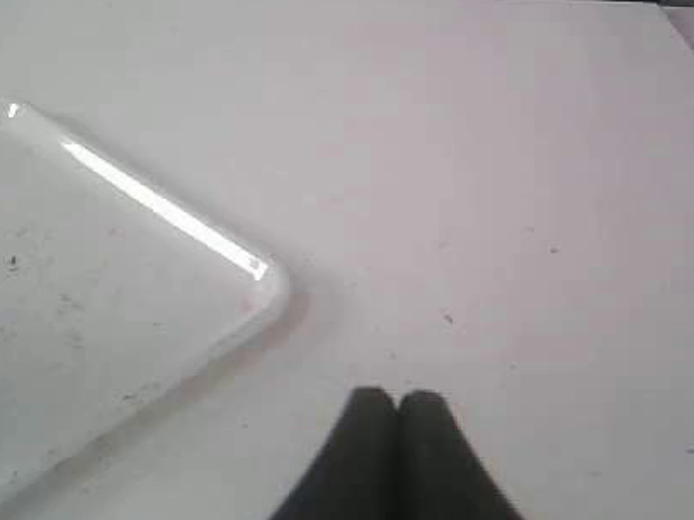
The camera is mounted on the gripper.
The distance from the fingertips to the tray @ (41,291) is 292 millimetres.
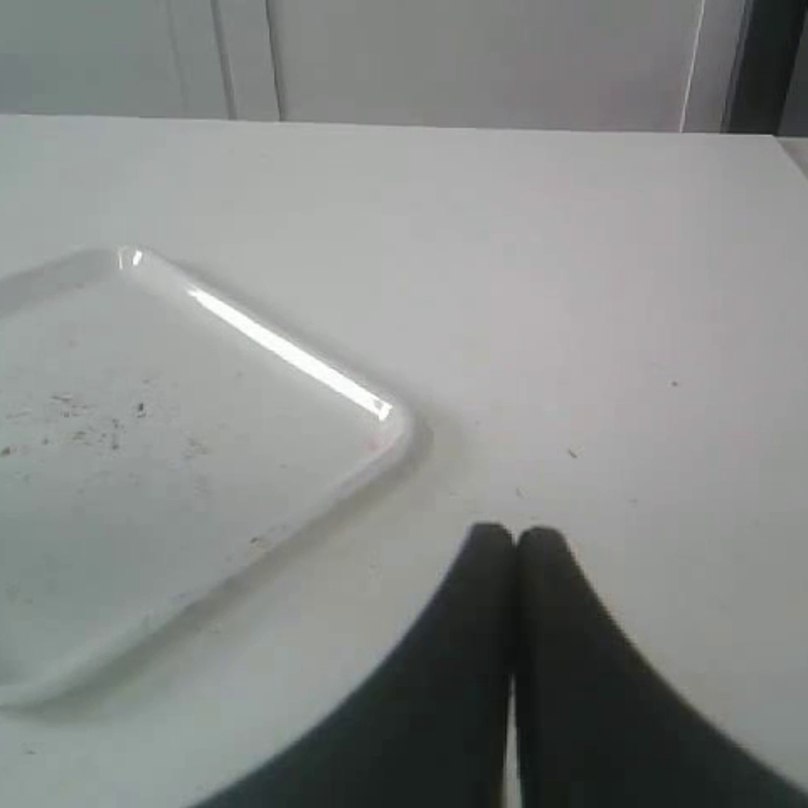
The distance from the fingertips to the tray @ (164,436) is 292 millimetres.
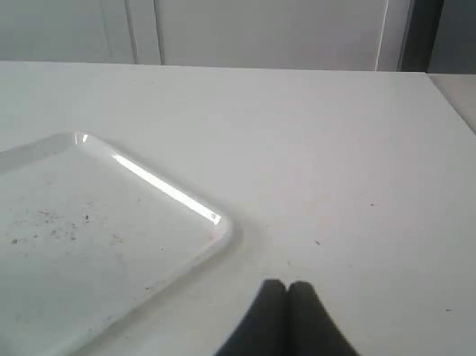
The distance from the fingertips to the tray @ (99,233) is 292 millimetres.
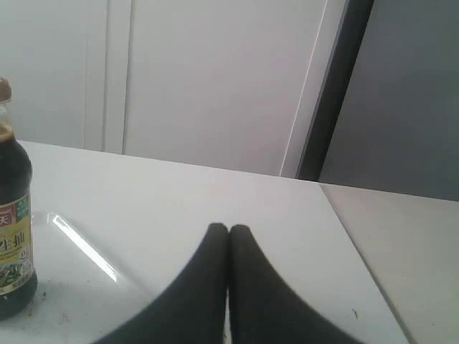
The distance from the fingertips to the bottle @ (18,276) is 304 millimetres.
